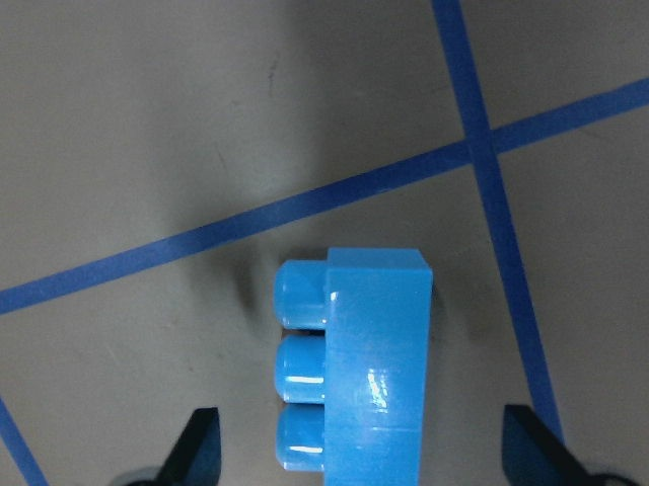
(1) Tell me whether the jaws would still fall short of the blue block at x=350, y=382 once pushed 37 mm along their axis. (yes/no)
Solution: no
